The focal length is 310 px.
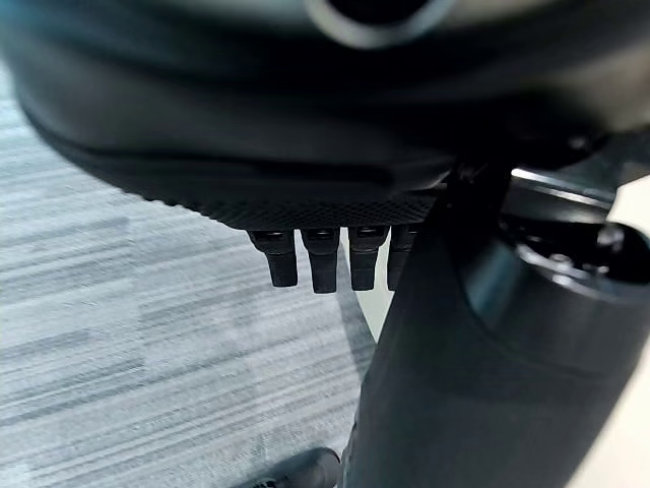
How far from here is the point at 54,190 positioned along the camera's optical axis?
589 millimetres

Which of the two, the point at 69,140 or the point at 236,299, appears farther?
the point at 236,299

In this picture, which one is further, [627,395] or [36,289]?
[36,289]

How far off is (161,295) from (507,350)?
614 mm

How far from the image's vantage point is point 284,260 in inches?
5.75

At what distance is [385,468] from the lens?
7.7 centimetres

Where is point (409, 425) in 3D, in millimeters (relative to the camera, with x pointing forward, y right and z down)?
(71, 16, 39)

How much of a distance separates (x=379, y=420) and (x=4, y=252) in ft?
2.55

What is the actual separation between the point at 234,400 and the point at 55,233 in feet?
1.48

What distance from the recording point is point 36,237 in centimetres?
56.2

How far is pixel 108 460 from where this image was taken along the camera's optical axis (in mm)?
478

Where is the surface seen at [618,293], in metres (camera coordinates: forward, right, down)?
(0.049, 0.044, 0.006)

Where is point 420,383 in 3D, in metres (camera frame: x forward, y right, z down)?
(0.067, 0.018, 0.028)

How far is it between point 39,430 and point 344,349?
505mm

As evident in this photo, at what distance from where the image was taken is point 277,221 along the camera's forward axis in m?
0.09

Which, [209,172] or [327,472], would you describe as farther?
[327,472]

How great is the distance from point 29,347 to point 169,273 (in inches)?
9.60

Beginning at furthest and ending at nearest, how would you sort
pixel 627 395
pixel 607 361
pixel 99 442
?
pixel 99 442 > pixel 627 395 > pixel 607 361

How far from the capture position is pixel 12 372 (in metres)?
0.50

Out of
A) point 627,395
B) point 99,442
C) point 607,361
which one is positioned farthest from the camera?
point 99,442

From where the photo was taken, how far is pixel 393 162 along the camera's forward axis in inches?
2.39

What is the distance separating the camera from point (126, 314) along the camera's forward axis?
0.54 metres

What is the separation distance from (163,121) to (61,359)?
0.66 metres
